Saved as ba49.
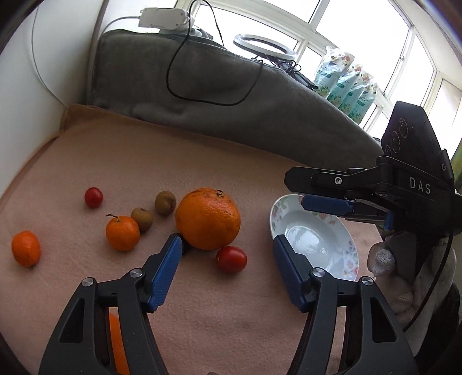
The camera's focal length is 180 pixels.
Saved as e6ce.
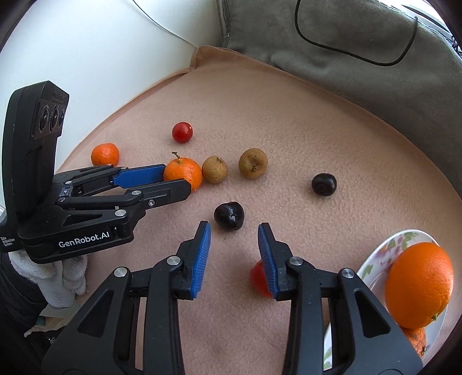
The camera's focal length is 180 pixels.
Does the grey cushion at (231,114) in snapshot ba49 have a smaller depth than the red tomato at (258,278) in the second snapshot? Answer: No
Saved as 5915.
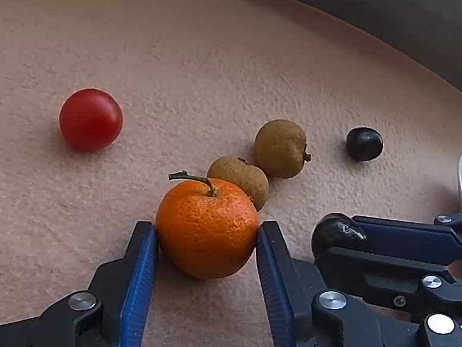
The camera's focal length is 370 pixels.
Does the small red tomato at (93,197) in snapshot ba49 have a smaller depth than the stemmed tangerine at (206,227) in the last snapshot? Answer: No
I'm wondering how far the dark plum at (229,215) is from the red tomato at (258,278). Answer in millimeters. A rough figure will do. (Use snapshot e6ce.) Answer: ~54 mm
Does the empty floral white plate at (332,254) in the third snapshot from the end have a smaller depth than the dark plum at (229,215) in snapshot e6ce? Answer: No
